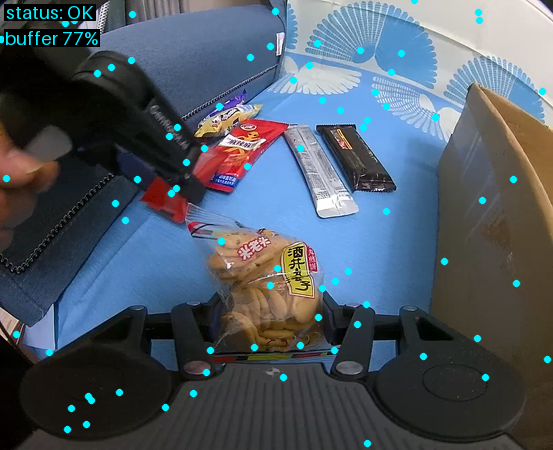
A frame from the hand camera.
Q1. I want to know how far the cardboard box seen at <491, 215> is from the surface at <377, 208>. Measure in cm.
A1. 12.9

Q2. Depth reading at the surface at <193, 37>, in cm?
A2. 24.9

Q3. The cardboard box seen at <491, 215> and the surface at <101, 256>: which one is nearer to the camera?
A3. cardboard box seen at <491, 215>

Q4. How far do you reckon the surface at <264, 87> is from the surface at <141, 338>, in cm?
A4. 49.0

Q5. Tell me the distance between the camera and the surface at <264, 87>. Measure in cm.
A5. 44.4

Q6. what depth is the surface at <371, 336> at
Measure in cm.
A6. 7.0

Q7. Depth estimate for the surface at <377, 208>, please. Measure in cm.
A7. 24.3

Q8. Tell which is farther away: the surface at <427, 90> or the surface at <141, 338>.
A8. surface at <427, 90>

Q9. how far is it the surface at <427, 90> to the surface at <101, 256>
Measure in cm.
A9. 59.9

